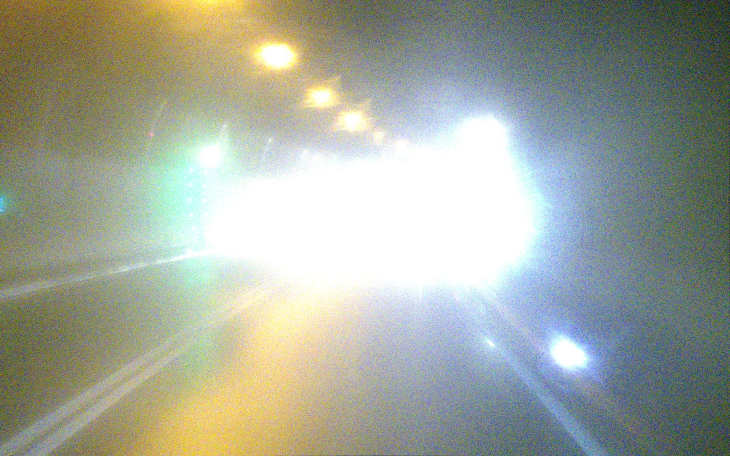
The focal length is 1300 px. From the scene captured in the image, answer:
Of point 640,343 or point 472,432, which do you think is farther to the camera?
point 640,343

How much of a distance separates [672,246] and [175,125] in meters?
26.5

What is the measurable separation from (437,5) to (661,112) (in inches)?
355

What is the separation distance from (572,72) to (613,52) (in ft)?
14.3

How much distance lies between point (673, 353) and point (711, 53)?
110 inches

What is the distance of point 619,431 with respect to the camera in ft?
27.1

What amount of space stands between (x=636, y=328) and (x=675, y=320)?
70 centimetres

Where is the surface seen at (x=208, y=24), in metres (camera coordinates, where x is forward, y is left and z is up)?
(25.64, 3.02, 3.88)

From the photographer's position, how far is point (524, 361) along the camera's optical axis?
42.3 ft

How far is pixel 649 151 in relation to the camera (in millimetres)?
16009

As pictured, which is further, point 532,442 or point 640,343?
point 640,343

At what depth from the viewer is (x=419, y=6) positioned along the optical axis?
77.9ft

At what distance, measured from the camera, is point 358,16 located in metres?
24.9

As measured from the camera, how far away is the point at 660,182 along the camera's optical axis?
1514 centimetres

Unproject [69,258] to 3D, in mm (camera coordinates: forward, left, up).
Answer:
(28141, 6325, -766)

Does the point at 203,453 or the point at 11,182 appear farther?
the point at 11,182

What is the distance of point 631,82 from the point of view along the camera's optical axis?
52.9 feet

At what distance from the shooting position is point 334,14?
79.7ft

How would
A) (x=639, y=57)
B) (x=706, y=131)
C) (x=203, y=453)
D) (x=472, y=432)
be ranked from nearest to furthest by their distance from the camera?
(x=203, y=453)
(x=472, y=432)
(x=706, y=131)
(x=639, y=57)

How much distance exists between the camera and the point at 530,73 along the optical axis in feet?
90.8

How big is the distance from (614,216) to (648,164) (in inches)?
88.3

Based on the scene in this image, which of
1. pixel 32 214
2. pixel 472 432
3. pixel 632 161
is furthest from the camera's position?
pixel 32 214

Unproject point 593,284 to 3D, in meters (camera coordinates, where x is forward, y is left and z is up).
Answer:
(19.26, -3.42, -0.89)
